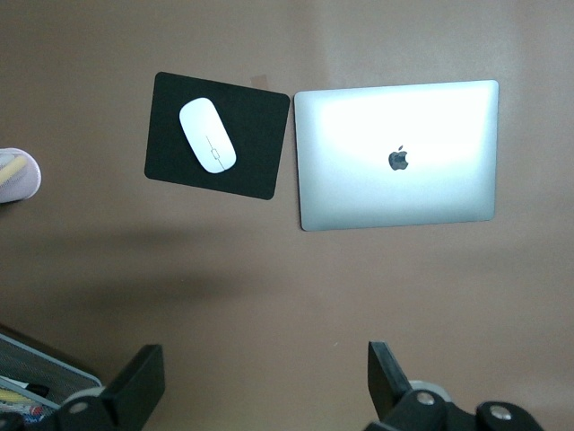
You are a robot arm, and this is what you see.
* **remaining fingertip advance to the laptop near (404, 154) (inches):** 15
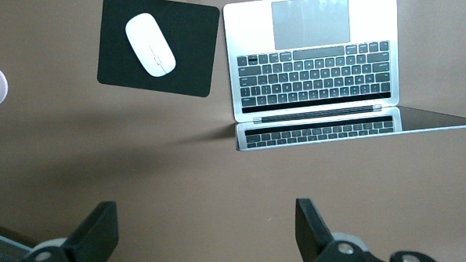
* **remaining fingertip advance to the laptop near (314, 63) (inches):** 15
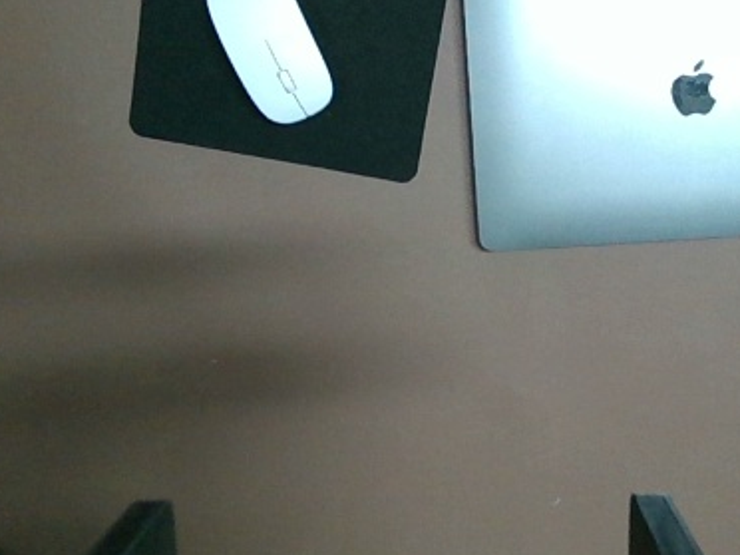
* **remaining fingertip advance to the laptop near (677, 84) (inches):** 15
